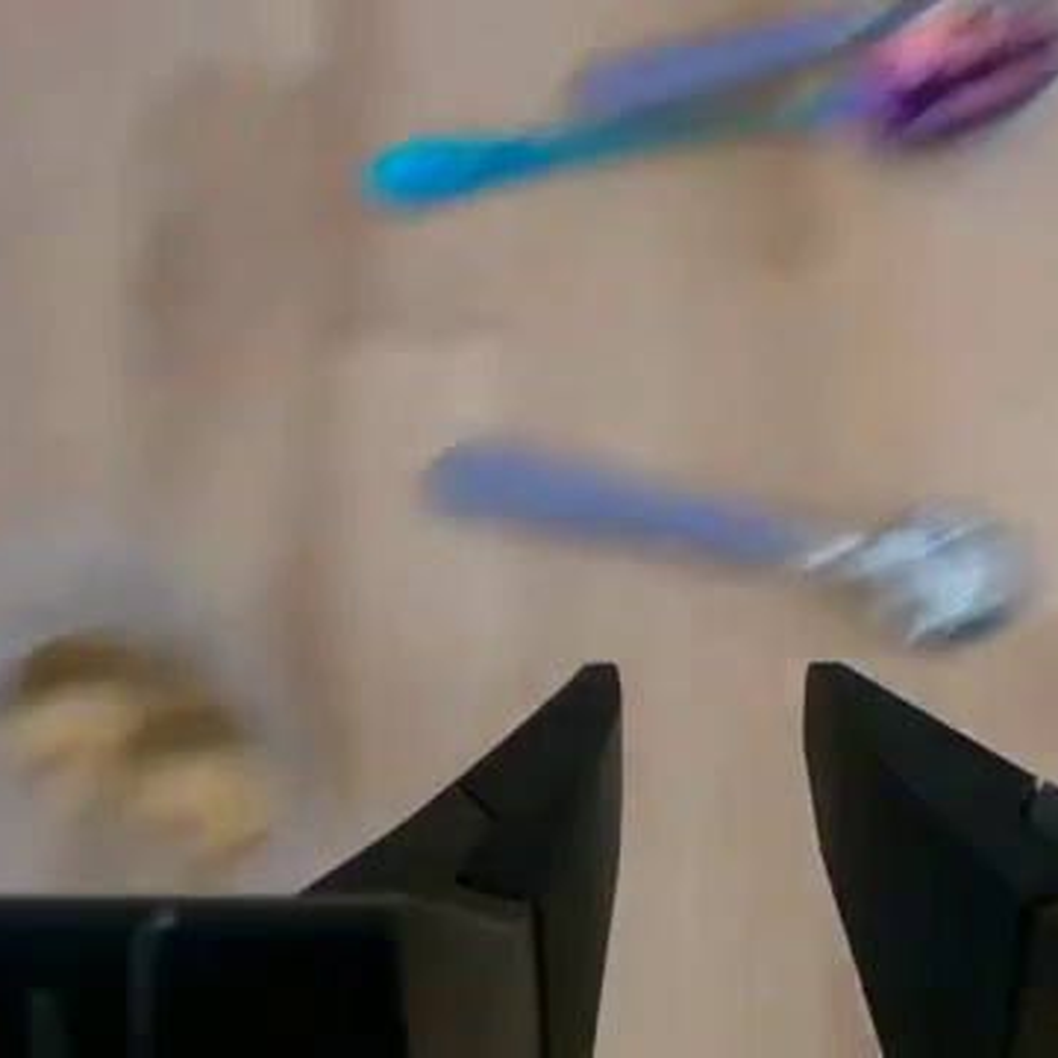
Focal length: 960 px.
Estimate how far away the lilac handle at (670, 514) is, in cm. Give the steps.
True size ≈ 10.6 cm
Opposite edges: (431, 470), (815, 541)
Size in the image = √((815 - 431)² + (541 - 470)²) = 391 px
Distance = focal length · true size / size in the image = 960 · 10.6 / 391 = 26.0 cm
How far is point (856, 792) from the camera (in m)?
0.09
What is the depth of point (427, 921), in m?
0.04
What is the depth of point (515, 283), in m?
0.26
